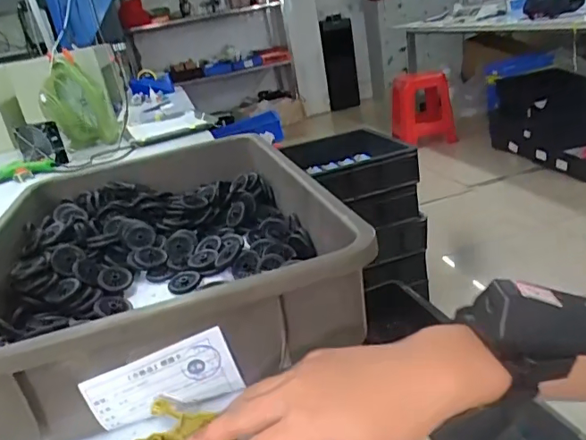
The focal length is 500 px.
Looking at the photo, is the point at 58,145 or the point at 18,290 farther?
the point at 58,145

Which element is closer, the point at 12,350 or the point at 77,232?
the point at 12,350

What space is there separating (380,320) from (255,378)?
2.880 ft

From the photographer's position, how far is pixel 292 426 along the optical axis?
27.3 cm

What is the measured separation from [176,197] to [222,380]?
0.39 meters

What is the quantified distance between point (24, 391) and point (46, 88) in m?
1.46

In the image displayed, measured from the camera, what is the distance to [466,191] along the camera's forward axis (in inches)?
109.24

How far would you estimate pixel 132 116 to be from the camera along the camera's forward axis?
2544mm

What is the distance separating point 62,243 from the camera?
61.6 centimetres

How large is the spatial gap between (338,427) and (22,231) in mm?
535

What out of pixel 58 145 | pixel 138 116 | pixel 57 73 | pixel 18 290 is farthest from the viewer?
pixel 138 116

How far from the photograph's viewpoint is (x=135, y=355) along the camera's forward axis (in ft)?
1.17

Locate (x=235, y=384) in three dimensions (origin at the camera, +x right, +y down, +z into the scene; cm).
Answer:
(-4.5, 12.8, 38.9)

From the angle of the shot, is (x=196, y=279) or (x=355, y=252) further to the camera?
(x=196, y=279)

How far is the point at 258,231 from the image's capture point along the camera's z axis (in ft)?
2.00

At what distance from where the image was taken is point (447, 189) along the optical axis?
2.82 m

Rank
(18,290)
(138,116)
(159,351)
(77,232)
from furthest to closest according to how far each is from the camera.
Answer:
(138,116) > (77,232) > (18,290) > (159,351)

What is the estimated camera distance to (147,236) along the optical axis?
648mm

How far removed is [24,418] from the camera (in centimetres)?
34.4

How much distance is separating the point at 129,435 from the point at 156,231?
32.6cm

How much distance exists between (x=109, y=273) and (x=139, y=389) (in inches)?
9.90

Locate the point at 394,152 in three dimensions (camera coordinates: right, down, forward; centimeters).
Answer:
(31.9, -21.2, 158.1)

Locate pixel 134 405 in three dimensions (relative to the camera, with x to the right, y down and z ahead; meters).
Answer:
(-0.117, 0.137, 0.368)
